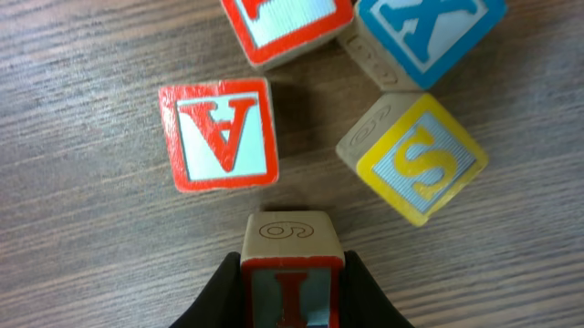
[request] How big is the gap between the gripper tips and the red-lettered wooden cube at column 217, row 119? Use centimetres.
[reply] That's about 5 cm.
[request] Give me the depth of the small wooden cube at column 293, row 255. Use centimetres.
[reply] It's roughly 8 cm from the lens.
